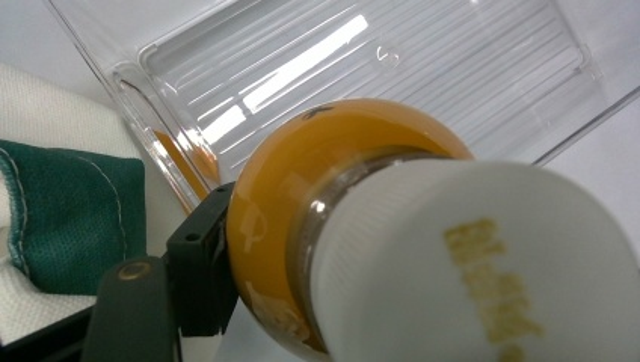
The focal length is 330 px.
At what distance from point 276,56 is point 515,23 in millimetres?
156

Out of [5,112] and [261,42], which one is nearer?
[5,112]

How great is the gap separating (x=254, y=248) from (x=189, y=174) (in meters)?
0.113

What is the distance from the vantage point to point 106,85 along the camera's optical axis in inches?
7.00

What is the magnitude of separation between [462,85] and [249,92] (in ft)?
0.433

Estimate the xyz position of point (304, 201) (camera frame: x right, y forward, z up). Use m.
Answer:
(-0.004, 0.078, -0.005)

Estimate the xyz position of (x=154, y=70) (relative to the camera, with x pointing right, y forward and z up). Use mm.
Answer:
(-92, 180, 62)

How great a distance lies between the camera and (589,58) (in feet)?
0.721

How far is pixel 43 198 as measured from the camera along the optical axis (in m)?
0.077

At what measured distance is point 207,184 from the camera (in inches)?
7.17

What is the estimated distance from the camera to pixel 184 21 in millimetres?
182

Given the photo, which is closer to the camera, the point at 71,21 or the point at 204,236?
the point at 204,236

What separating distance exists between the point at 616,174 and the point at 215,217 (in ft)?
0.889

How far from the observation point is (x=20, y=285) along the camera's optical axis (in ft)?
0.240

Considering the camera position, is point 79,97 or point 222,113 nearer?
point 79,97

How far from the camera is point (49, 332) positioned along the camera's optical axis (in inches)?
2.74

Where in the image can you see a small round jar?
(332, 227)

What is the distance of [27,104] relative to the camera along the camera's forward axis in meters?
0.111
